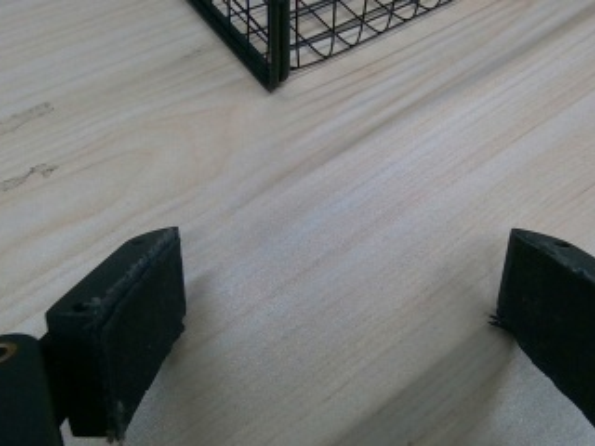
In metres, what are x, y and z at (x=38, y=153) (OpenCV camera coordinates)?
(-0.111, -0.030, 0.175)

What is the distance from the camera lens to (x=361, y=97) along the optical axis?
19.1cm

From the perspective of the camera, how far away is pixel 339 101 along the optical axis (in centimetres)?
18.9

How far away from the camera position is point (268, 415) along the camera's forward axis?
12.5 centimetres

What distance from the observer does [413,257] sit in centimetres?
15.1

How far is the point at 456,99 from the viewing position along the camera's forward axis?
0.191 metres

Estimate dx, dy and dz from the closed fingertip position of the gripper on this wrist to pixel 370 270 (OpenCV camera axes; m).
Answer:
(0.015, 0.010, 0.035)

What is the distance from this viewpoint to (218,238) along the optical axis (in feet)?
0.509

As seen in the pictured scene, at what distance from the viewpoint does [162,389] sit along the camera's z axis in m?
0.109

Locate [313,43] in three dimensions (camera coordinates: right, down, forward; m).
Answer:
(0.008, -0.093, 0.209)

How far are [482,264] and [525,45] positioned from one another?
135mm

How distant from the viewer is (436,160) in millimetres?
173

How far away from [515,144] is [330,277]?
0.351ft

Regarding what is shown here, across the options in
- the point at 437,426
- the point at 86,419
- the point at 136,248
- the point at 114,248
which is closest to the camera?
the point at 86,419

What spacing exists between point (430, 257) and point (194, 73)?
14.1 cm

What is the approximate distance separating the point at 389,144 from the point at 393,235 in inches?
1.79

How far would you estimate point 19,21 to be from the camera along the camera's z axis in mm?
218

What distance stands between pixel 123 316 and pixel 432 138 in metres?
0.150

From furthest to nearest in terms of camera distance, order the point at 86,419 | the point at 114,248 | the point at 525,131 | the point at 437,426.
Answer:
the point at 525,131 → the point at 114,248 → the point at 437,426 → the point at 86,419

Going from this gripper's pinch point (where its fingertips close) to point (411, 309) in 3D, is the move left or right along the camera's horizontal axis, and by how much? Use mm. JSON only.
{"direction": "right", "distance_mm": 28}

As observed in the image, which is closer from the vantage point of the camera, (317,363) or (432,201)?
(317,363)

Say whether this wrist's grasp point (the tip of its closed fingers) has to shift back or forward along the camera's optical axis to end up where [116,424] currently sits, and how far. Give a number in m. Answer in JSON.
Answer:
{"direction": "back", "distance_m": 0.042}

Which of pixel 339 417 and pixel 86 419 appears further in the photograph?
pixel 339 417

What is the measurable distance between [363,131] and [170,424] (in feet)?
0.446

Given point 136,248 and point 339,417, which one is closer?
point 136,248

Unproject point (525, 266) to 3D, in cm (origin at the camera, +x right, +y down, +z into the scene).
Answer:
(5.4, 1.0, 9.5)

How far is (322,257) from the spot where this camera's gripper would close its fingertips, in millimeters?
38
